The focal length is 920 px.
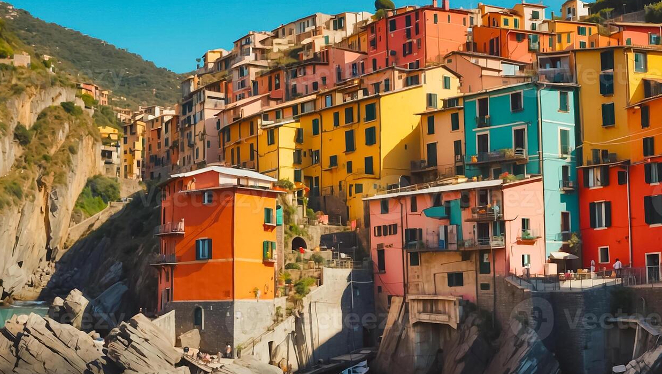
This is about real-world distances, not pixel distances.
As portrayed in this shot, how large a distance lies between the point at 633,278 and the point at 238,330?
23.0 meters

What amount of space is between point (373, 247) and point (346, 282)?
3519 mm

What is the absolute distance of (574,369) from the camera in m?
48.4

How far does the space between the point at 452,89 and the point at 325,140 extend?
10.7 meters

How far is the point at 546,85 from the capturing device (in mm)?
58729

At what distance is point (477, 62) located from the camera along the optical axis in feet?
245

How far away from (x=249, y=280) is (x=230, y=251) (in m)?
2.14

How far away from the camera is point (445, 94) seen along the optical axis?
235 ft

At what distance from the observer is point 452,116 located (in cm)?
6510

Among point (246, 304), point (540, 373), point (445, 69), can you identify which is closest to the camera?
point (540, 373)

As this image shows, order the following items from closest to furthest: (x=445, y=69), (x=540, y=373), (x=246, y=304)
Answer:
(x=540, y=373) → (x=246, y=304) → (x=445, y=69)

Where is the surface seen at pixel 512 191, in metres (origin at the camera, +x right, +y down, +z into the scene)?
(10.87, 0.27, 55.19)

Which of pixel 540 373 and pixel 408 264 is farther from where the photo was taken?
pixel 408 264

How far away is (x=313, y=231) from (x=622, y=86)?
75.5ft

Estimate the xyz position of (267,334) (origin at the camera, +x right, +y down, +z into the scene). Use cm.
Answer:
(-387, 895, 5578)

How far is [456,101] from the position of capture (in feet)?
215

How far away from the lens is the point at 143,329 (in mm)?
52666

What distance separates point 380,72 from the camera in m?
74.9

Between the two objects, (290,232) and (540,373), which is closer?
(540,373)

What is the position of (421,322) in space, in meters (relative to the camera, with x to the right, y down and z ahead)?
(5.39, 8.11, 54.95)

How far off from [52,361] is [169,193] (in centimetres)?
1553

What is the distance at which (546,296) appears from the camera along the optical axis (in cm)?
4987

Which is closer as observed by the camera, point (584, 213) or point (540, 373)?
point (540, 373)
